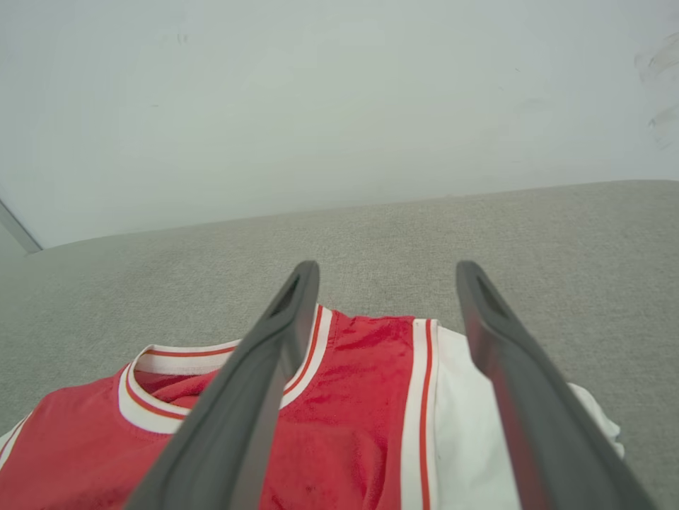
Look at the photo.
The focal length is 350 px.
How far from the camera would you say the garment seen at (356, 418) is?
Answer:
21.3 cm
How far from the camera would you say the point at (138, 171) is?
Answer:
74.5 cm
How far from the camera would you say the point at (68, 371) is?
Answer:
33.4 cm
How far from the camera would you say the point at (15, 297) is?
Answer:
49.4 cm
